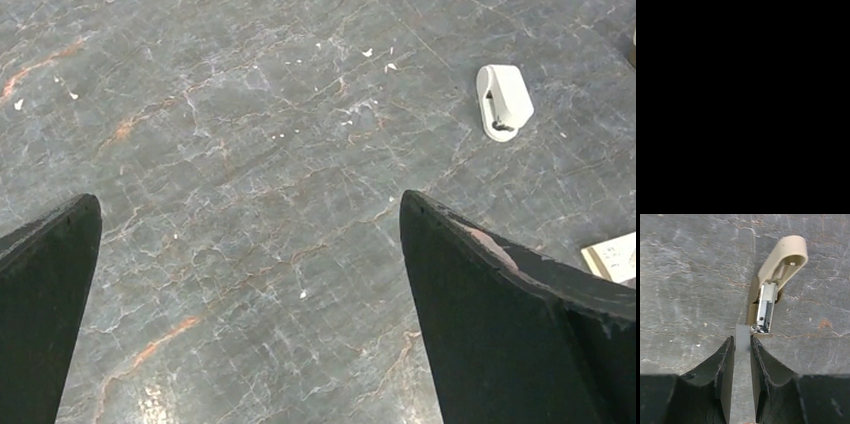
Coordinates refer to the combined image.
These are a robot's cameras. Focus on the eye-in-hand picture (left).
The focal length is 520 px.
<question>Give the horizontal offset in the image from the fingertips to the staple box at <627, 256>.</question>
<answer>Right 28.3 centimetres.</answer>
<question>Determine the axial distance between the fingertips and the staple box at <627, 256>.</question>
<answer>Approximately 9.5 centimetres.</answer>
